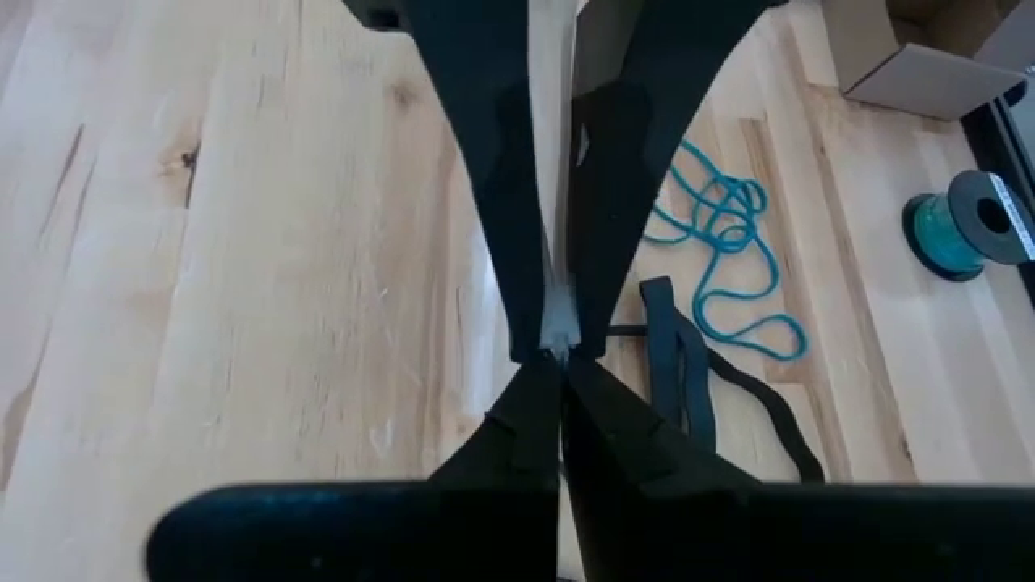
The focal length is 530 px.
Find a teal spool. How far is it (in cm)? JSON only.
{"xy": [943, 243], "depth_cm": 34.5}
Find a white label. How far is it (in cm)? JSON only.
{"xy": [996, 180], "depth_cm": 35.0}
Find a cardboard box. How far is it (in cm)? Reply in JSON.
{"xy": [899, 73], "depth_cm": 36.9}
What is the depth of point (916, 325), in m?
0.338
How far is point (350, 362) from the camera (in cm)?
24.9
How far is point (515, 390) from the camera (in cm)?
8.4
